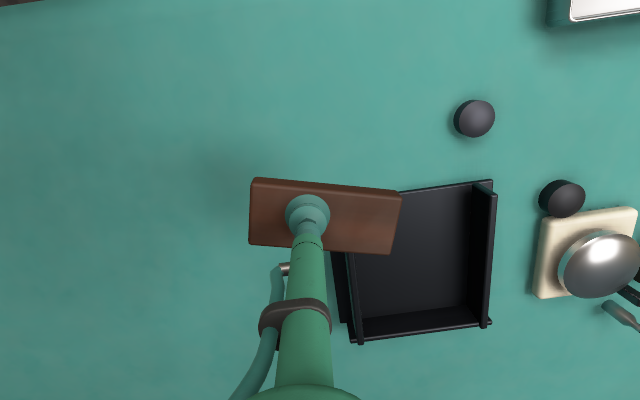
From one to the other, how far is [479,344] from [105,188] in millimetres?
596

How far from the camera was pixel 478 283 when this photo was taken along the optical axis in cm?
41.2

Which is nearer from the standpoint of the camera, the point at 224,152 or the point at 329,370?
the point at 329,370

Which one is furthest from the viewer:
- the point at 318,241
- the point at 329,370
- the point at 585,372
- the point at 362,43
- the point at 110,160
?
the point at 585,372

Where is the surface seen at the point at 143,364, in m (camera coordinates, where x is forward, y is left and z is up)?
(0.493, 0.281, -0.262)

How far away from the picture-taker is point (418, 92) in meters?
0.359

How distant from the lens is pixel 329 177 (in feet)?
1.285

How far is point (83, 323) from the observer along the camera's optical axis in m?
0.459

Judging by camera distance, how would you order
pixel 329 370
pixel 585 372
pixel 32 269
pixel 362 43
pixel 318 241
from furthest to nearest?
pixel 585 372 → pixel 32 269 → pixel 362 43 → pixel 318 241 → pixel 329 370

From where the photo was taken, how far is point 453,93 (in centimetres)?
36.1

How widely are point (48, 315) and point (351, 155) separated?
1.618 ft

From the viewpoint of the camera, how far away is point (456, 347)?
1.661 ft

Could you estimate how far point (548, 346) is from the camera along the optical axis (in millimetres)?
514

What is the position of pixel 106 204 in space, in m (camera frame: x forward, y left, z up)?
(0.393, 0.271, -0.006)

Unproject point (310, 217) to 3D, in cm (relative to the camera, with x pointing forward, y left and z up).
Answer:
(20.7, 0.6, -1.2)

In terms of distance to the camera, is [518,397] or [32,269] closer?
[32,269]

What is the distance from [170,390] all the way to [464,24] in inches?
26.52

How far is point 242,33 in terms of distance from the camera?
1.081ft

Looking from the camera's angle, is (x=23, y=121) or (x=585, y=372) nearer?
(x=23, y=121)

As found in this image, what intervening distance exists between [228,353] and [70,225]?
29.0 centimetres

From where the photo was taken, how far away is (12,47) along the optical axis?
0.326m

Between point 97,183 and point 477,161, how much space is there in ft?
1.558

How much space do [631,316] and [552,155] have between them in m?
0.281
